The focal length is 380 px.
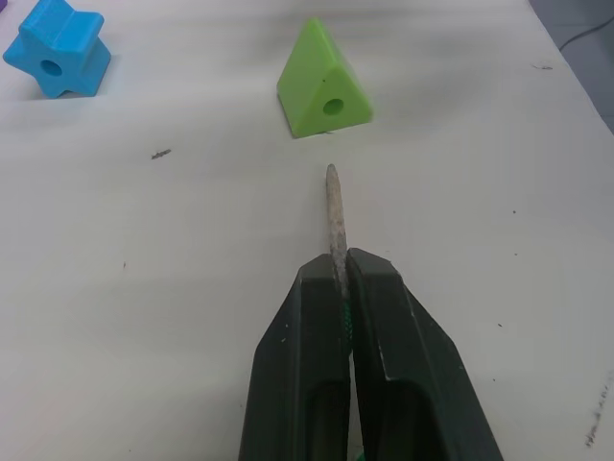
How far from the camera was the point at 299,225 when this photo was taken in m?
0.119

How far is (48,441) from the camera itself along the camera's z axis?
0.299 feet

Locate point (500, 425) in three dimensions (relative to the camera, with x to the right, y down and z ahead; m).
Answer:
(0.045, 0.046, 0.087)

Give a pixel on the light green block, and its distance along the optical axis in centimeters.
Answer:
(320, 84), 12.5 centimeters

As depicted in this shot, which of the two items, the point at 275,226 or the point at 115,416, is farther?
the point at 275,226

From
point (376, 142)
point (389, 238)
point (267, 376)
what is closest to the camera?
point (267, 376)

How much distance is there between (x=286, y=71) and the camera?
0.477 ft

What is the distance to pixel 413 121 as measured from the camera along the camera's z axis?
0.465ft

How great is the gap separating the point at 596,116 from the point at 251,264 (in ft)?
0.447

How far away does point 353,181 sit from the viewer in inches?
5.03

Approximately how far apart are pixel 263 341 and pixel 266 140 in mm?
89

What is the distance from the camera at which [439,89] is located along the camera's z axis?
0.151 meters

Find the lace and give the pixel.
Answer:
(335, 220)

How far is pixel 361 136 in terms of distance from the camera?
0.139 m

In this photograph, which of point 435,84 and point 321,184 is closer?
point 321,184

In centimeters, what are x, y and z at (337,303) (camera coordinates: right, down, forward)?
(0.5, 1.4, 7.2)

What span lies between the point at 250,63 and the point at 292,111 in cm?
4.6

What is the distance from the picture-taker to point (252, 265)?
112 mm

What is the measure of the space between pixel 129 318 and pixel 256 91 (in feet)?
0.331
